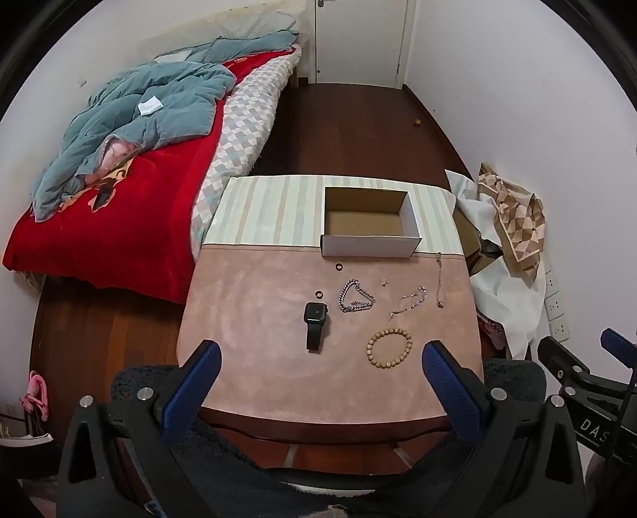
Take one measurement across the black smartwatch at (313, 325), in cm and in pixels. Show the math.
True size ≈ 7.7 cm
Edge pixels: (309, 349), (317, 302)
Size in pixels = √((317 − 309)² + (349 − 302)²) = 48 px
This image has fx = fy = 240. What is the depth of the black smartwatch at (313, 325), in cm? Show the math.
Depth = focal length × true size ÷ size in pixels = 240 × 7.7 ÷ 48 = 38.5 cm
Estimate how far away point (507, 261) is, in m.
0.719
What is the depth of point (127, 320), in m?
0.832
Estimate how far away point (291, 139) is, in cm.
137.7
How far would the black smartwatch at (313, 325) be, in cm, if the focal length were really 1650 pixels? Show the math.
Depth = focal length × true size ÷ size in pixels = 1650 × 7.7 ÷ 48 = 264.7 cm
